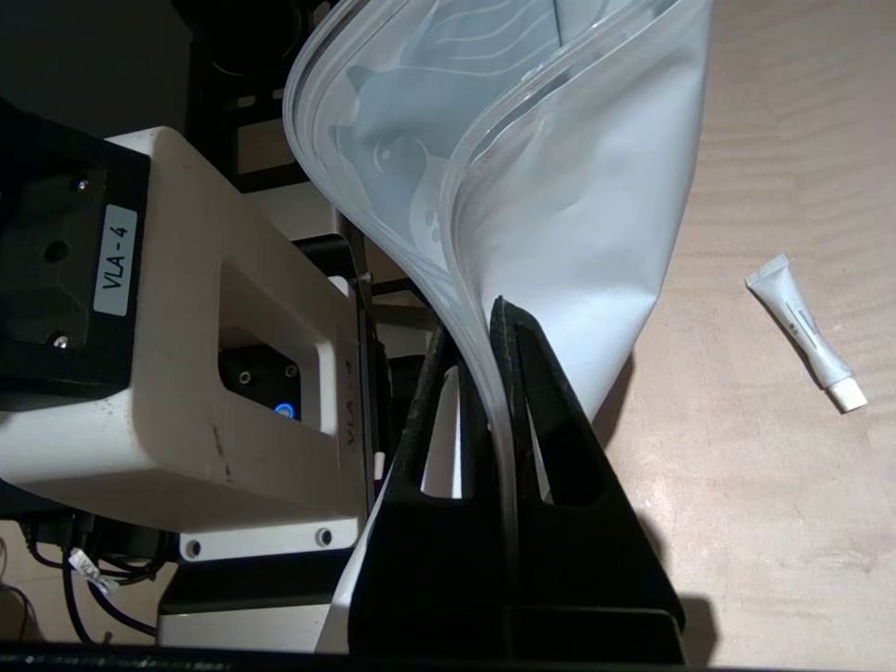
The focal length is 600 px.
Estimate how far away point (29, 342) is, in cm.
19.3
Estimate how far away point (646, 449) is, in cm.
27.3
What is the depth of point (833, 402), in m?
0.257
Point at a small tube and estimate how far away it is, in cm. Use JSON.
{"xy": [769, 283], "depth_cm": 27.1}
